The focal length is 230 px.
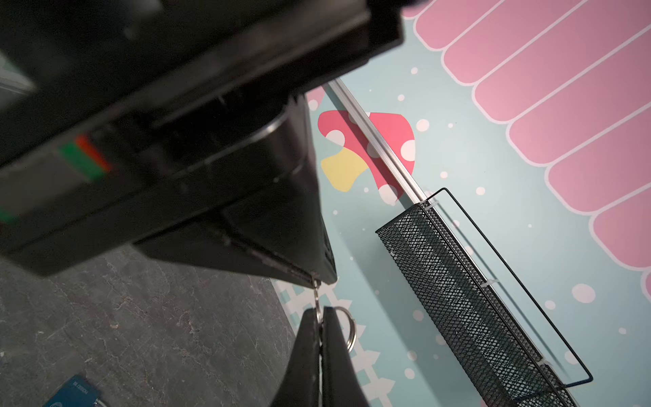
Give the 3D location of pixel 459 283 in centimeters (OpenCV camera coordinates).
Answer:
(26.8, 15.9, 43.7)

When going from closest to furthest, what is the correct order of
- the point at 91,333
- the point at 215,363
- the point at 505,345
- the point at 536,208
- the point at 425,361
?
the point at 91,333 < the point at 215,363 < the point at 505,345 < the point at 536,208 < the point at 425,361

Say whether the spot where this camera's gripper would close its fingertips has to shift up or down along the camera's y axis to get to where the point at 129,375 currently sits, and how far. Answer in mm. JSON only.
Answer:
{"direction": "down", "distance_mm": 167}

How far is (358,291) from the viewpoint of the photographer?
562 mm

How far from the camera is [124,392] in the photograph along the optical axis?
282 mm

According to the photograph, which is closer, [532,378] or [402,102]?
[532,378]

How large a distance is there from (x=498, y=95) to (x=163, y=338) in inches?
29.39

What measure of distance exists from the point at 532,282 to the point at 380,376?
14.50 inches

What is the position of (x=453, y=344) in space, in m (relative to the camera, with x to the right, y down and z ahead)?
(0.202, 0.212, 0.344)

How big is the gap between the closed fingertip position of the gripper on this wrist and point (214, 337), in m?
0.409

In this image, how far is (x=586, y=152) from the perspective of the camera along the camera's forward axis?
0.424 m

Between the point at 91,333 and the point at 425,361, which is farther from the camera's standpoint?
the point at 425,361

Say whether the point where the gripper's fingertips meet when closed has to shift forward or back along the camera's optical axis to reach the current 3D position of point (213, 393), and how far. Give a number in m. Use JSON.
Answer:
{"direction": "forward", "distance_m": 0.262}

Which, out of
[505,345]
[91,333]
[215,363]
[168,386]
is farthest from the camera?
[505,345]

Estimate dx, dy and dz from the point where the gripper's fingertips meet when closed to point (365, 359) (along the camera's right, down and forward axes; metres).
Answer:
(0.110, 0.318, 0.450)

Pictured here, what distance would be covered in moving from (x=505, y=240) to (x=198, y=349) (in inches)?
23.61

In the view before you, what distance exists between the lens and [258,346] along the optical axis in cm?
46.6

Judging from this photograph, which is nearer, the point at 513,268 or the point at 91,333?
the point at 91,333

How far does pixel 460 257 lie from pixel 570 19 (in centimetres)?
48.3

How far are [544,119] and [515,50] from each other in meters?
0.150

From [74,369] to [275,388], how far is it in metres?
0.315

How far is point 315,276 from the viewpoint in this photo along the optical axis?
0.094 metres

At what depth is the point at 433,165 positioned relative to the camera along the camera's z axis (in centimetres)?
51.8

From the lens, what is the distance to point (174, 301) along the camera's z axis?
0.386 metres

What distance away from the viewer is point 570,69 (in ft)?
1.441

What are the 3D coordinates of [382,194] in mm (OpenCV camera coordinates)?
(154, 0, 558)

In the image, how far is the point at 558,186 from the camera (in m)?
0.435
